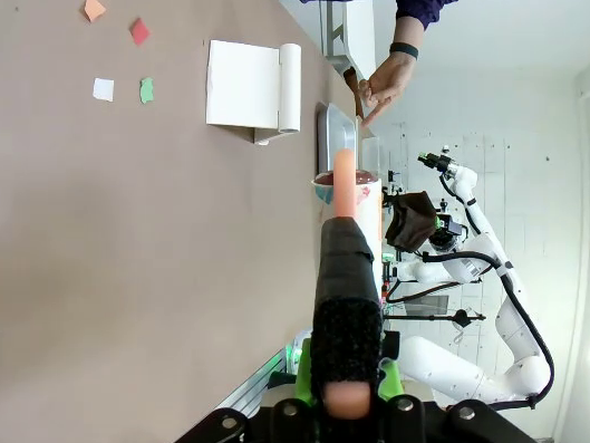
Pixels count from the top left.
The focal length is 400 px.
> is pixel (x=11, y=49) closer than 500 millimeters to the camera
Yep.
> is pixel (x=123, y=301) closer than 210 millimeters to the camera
Nope.
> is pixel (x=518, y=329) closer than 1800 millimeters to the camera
Yep.
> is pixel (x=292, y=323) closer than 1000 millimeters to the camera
Yep.
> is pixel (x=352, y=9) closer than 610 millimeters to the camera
Nope.
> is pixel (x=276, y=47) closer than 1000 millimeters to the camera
Yep.
